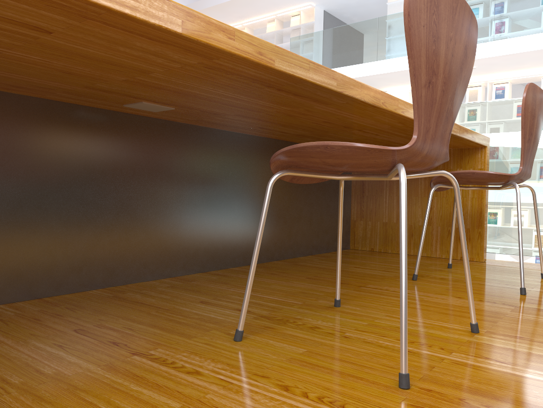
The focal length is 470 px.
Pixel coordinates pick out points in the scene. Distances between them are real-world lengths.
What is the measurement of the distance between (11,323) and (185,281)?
629mm

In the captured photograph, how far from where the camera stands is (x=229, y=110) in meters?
1.43

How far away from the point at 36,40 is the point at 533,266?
2.18 meters

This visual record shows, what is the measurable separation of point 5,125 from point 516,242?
2220mm

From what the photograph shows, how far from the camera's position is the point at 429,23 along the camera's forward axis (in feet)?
2.66

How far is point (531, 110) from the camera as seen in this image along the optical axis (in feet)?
5.16

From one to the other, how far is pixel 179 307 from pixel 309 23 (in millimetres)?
9741

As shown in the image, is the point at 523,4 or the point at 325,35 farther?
the point at 325,35

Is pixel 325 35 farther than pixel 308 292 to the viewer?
Yes

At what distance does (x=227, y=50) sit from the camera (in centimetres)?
84

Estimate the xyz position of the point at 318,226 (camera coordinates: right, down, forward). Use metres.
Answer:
(0.24, 0.12, 2.44)

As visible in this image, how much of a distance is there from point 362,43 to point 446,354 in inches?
310

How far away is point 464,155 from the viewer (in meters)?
2.32

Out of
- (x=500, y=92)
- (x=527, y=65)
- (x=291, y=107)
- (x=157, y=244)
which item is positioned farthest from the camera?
(x=500, y=92)

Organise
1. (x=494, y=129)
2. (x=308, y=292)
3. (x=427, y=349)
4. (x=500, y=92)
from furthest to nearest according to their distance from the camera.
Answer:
(x=500, y=92) > (x=494, y=129) > (x=308, y=292) > (x=427, y=349)

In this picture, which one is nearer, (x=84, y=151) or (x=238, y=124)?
(x=84, y=151)

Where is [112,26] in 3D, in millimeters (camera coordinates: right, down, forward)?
(-245, -273, 725)

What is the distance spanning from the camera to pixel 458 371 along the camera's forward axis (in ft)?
2.72

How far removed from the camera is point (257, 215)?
80.9 inches

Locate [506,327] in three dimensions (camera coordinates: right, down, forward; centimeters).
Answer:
(56, 29, 112)

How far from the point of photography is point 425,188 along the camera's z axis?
2.44 metres

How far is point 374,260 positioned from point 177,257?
102 centimetres

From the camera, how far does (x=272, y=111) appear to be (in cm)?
144
